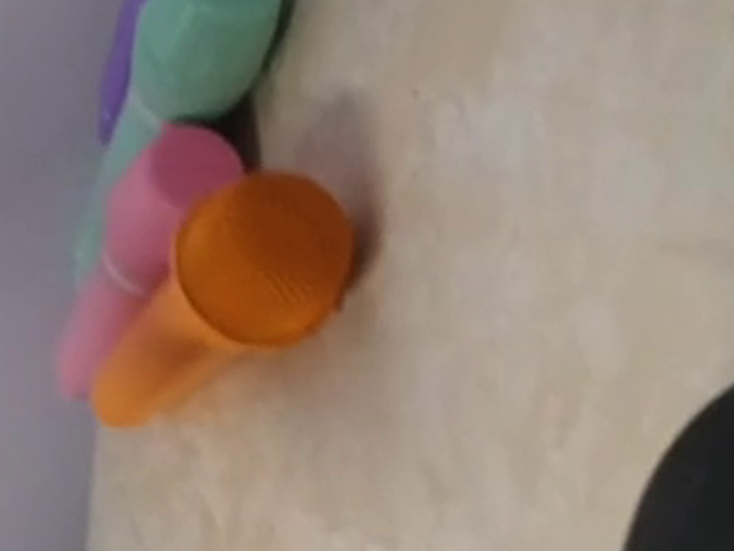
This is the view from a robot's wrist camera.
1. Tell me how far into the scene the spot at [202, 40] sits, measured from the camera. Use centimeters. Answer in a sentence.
That's 39.8cm.
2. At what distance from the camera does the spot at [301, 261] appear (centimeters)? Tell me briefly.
Somewhere near 33.6cm.
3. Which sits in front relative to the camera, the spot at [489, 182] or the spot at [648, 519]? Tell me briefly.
The spot at [648, 519].
